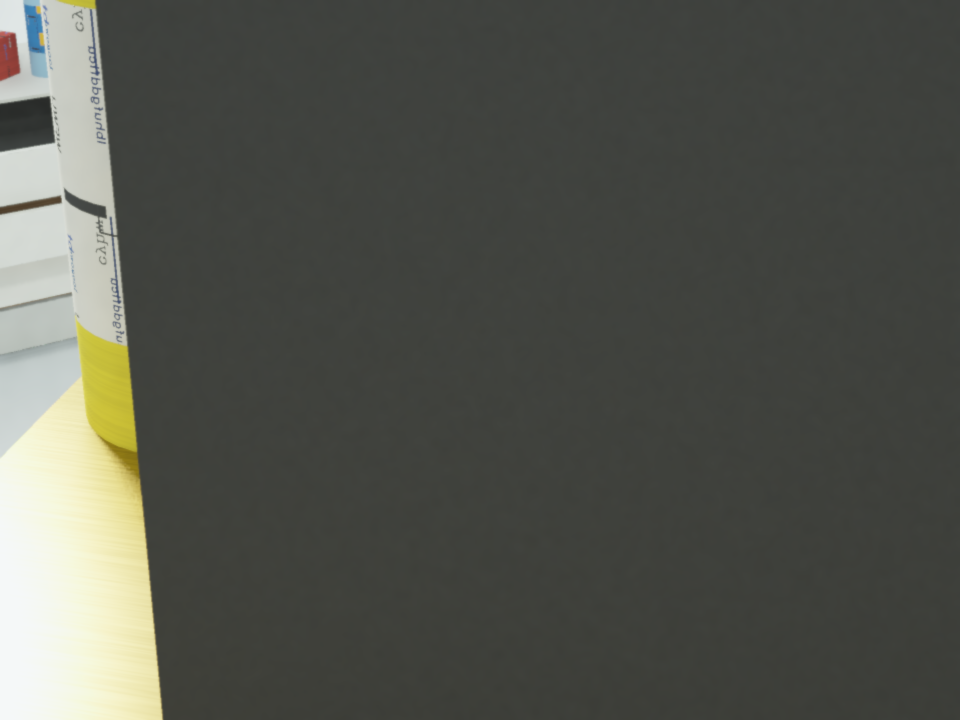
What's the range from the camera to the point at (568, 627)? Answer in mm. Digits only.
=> 339
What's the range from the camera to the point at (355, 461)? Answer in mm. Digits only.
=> 332
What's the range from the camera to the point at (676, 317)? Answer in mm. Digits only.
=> 300
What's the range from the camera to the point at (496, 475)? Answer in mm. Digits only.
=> 325
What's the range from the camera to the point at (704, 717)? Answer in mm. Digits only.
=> 341
